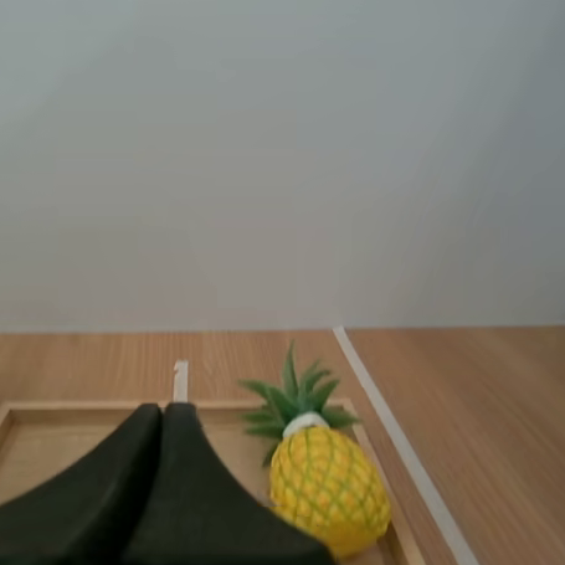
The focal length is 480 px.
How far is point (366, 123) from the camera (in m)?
0.428
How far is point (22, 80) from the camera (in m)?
0.400
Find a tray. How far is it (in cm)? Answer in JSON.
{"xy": [31, 440], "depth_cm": 34.1}
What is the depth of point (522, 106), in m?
0.428
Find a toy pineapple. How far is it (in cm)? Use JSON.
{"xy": [325, 486], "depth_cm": 24.0}
